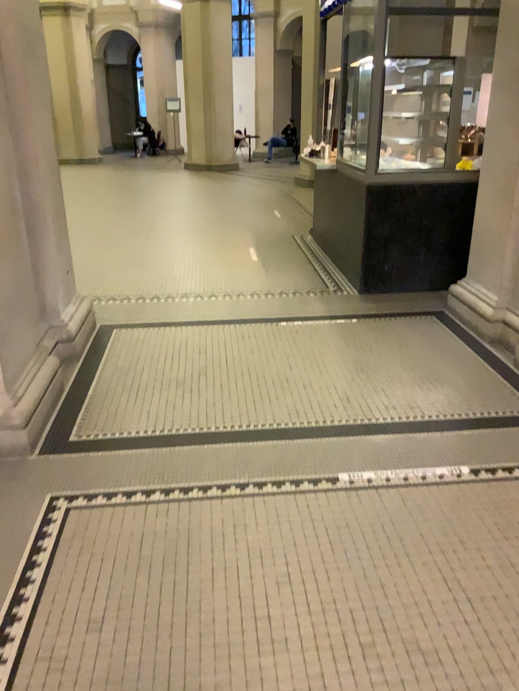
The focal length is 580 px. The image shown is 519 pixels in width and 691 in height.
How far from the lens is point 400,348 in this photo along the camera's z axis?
3.90m

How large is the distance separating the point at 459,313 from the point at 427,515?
8.19 ft

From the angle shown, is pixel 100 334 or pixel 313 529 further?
pixel 100 334

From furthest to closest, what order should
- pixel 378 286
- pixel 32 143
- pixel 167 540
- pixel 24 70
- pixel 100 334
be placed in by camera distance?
pixel 378 286, pixel 100 334, pixel 32 143, pixel 24 70, pixel 167 540

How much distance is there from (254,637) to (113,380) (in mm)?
2006

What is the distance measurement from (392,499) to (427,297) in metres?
2.81

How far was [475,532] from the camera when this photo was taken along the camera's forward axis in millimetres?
2201

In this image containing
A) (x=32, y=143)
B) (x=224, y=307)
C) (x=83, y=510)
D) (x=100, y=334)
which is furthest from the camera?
(x=224, y=307)

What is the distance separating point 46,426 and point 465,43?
13.6ft

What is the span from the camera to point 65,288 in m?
3.88

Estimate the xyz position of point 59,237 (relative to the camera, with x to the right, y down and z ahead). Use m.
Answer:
(-1.32, -0.67, 3.82)

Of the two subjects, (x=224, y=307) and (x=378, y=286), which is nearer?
(x=224, y=307)

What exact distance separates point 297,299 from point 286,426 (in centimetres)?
196

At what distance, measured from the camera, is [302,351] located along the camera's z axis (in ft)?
12.7

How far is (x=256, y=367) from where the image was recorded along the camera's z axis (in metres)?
3.63

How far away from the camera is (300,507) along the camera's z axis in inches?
92.5

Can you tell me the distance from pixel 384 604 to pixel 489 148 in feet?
10.5

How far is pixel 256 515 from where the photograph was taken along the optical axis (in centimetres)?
231

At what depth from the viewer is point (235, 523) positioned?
227 centimetres

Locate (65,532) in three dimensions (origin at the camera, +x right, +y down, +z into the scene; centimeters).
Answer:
(-74, 75, 221)

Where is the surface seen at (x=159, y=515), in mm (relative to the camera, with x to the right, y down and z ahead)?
(-397, 714, 2311)

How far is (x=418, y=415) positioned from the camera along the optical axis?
9.91 feet

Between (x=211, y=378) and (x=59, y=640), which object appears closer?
(x=59, y=640)
